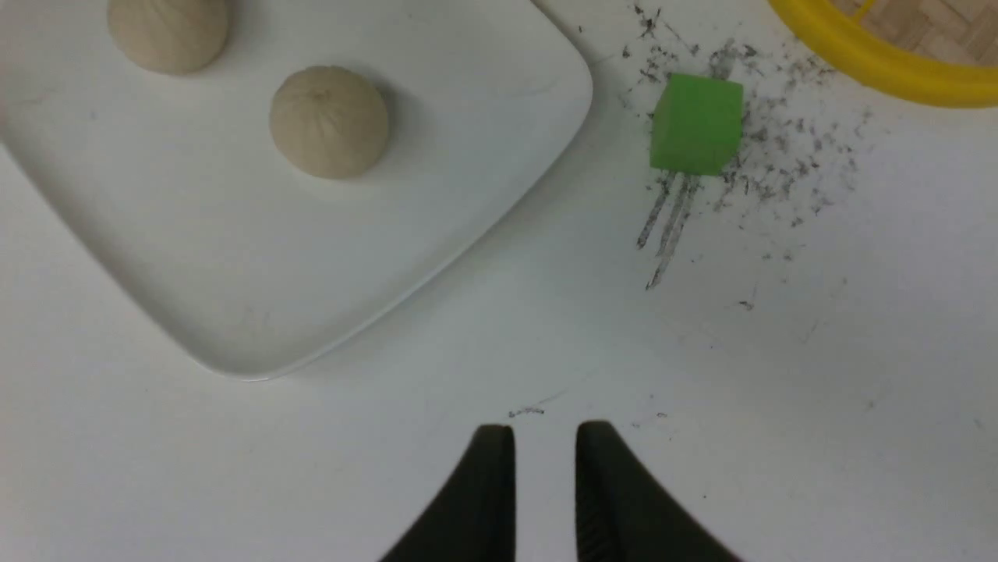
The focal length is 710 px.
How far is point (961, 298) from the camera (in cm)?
35.6
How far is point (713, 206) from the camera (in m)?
0.359
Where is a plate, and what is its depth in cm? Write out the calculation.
Pixel: (234, 273)
Edges: (37, 189), (529, 189)
Apparent span = 529 − 37 = 492 px
Real span ≈ 22.8 cm
Depth = focal length × real span / apparent span = 710 × 22.8 / 492 = 32.9 cm
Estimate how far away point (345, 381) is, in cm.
32.0
